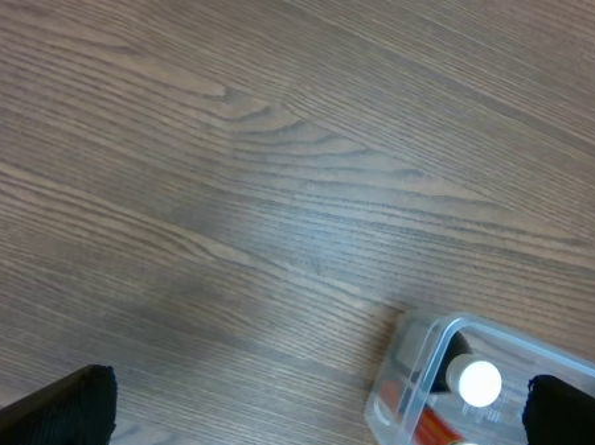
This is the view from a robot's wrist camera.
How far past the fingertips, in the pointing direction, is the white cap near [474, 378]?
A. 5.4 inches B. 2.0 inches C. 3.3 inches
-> A.
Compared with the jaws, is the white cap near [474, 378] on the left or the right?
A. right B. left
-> A.
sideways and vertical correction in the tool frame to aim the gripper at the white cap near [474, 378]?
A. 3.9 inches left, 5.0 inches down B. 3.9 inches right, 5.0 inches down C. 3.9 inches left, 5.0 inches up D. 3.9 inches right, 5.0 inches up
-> B.
